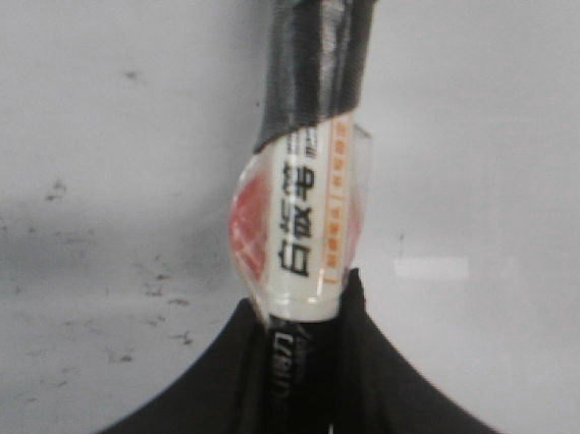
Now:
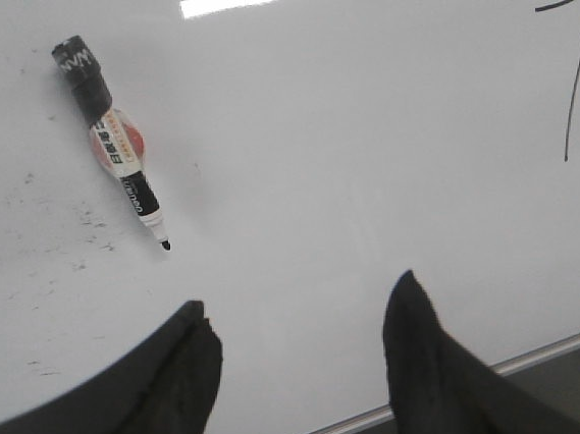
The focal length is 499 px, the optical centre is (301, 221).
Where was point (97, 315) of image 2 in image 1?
hidden
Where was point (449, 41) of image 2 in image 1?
out of view
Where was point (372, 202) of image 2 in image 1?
out of view
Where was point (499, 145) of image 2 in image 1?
out of view
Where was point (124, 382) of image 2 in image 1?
on the gripper
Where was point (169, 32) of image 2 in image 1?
out of view
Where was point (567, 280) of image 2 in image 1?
out of view
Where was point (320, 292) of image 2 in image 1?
out of view
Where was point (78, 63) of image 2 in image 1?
out of view
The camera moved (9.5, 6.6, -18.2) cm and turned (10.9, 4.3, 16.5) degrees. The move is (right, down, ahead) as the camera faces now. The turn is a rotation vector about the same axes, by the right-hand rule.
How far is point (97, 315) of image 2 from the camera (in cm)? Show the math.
Match in image 1: hidden, so can't triangulate
Estimated depth ≈ 35.7 cm
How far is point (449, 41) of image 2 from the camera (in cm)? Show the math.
Match in image 1: out of view, so can't triangulate
Estimated depth ≈ 35.2 cm
